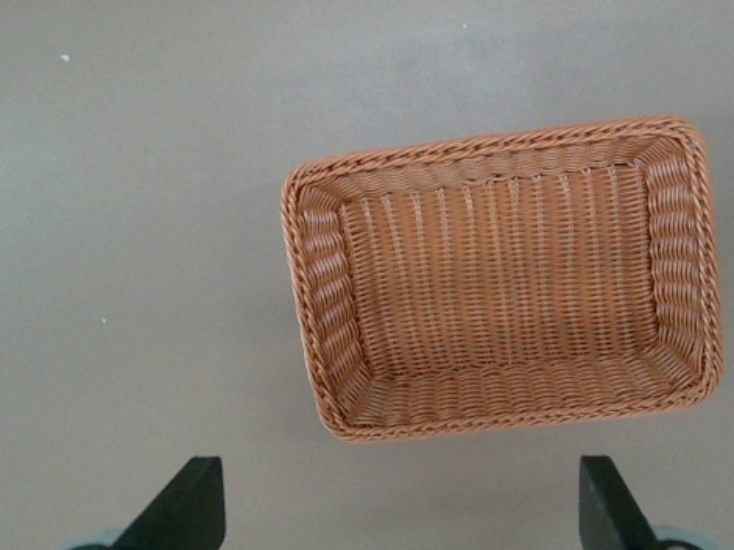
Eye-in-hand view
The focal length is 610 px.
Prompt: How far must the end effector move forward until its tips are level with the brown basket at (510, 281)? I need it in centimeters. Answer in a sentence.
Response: The fingertips would draw even with the brown basket after a forward move of 39.4cm.

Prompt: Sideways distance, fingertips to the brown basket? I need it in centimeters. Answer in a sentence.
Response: The horizontal offset in the image from the tool tip to the brown basket is 7.3cm to the right.

